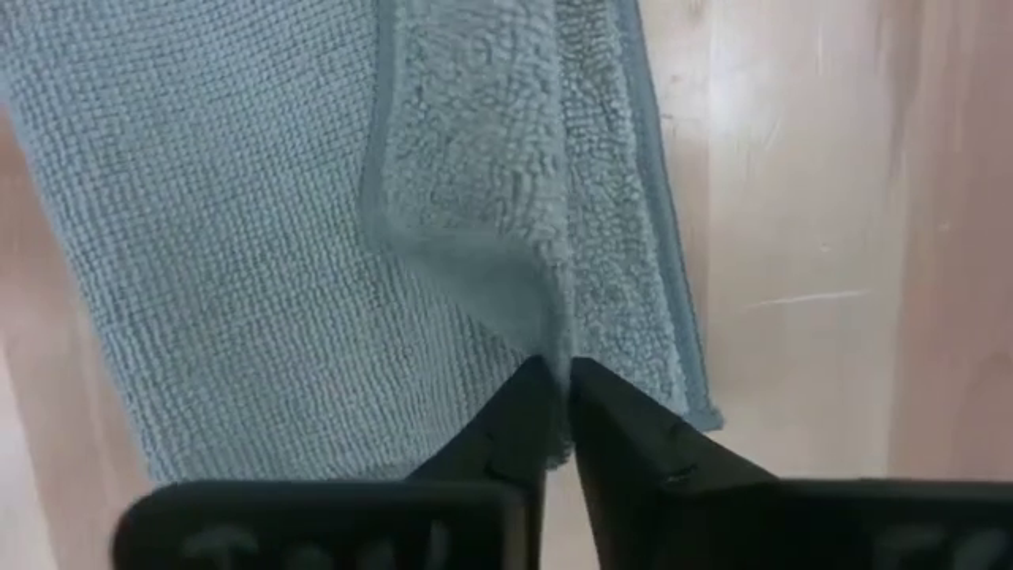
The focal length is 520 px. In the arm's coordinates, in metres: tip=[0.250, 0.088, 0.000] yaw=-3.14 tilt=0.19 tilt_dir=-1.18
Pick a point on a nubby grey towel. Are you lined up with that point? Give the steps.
Nubby grey towel: at (353, 187)
Going straight down, the gripper lands at: (558, 359)
Gap right in the image ≈ -0.046 m
Gap up in the image ≈ 0.039 m
Image right, in the arm's axes = (cos(yaw), sin(yaw)) = (cos(-3.14), sin(-3.14)) = (-1.000, -0.002)
Image up, in the arm's axes = (-sin(yaw), cos(yaw)) = (0.002, -1.000)
Move = gap right × image right + gap up × image up = -0.046 × (-1.000, -0.002) + 0.039 × (0.002, -1.000) = (0.046, -0.039) m
Target = tip + move = (0.250, 0.088) + (0.046, -0.039) = (0.296, 0.049) m
Length of the move = √(0.046² + (-0.039)²) = 0.060 m
Lined up (within 0.02 m)? 0.060 ≥ 0.02, so no
